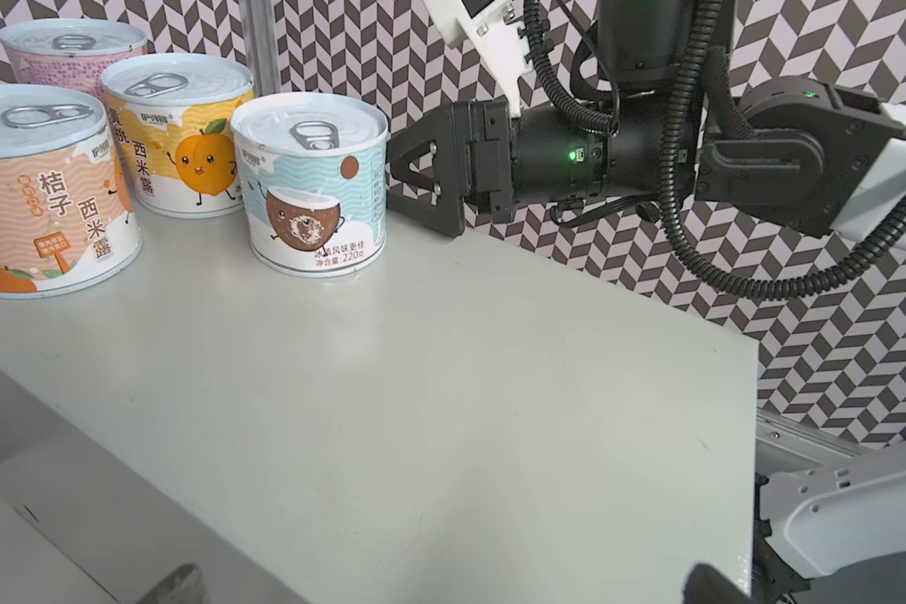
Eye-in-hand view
What advance is still needed to bring the fingertips level with the light blue-white can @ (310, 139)? A rough figure will do.
roughly 0.17 m
Say whether the arm needs to shift left or right to align with the light blue-white can.
left
